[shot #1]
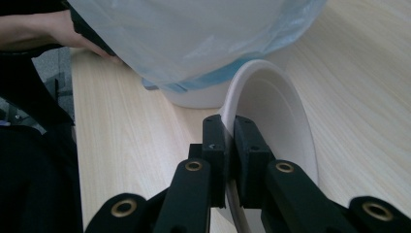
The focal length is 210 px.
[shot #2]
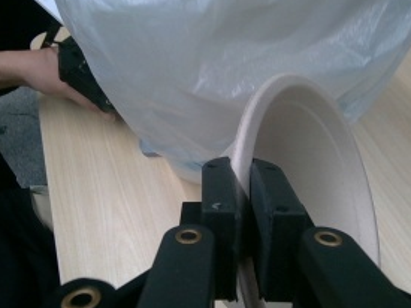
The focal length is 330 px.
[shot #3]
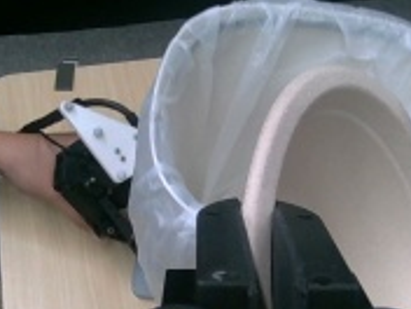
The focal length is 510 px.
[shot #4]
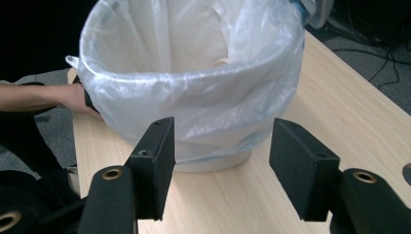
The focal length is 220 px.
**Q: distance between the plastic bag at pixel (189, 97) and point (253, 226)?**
Roughly 9.7in

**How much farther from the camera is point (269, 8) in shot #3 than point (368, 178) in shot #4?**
10.9in

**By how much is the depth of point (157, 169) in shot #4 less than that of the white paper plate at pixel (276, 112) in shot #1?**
5.1in

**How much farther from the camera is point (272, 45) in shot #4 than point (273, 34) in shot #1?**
1.2in

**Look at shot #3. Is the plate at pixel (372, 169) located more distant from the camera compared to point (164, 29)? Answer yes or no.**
No

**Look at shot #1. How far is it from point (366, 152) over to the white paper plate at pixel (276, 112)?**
Roughly 4.8in

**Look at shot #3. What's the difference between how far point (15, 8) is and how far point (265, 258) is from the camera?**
Roughly 47.5in

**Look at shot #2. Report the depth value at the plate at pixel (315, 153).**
Roughly 8.0in

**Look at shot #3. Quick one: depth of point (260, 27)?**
Roughly 13.6in

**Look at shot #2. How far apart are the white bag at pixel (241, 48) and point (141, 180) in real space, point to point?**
Roughly 9.2in

